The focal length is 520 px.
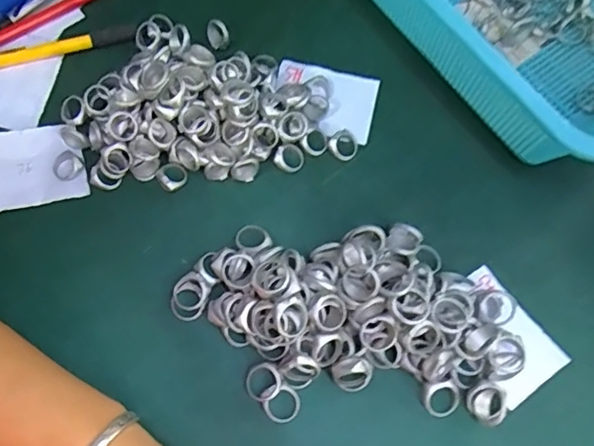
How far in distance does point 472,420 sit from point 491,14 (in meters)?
0.301

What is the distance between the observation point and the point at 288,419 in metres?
0.319

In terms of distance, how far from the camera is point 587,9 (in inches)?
17.63

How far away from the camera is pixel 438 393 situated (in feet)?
1.118

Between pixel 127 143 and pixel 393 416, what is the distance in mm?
249

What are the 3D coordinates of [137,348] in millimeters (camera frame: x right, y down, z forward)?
(-103, 81, 319)

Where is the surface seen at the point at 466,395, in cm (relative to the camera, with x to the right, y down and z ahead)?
(10.5, 11.0, 34.4)

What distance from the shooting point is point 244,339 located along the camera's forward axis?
33.0 cm

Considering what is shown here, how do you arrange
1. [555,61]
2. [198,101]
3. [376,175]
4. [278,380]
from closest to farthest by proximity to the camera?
[278,380]
[198,101]
[376,175]
[555,61]

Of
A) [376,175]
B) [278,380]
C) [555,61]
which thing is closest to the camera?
[278,380]

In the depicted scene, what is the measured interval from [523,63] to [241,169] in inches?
9.15

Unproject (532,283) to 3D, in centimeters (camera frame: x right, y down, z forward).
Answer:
(15.6, 4.3, 38.3)

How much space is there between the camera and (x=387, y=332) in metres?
0.336

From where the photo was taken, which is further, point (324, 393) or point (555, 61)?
point (555, 61)

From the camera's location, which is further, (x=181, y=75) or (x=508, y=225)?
(x=508, y=225)

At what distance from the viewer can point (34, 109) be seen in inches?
14.44

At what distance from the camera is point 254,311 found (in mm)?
312

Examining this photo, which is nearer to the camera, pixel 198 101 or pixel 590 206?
pixel 198 101

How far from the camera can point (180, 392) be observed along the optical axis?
1.028 ft

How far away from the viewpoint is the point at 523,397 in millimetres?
353

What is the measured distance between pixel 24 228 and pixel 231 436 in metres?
0.199

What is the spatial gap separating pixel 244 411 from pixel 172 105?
0.670 feet

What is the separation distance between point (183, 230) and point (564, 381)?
0.869 feet
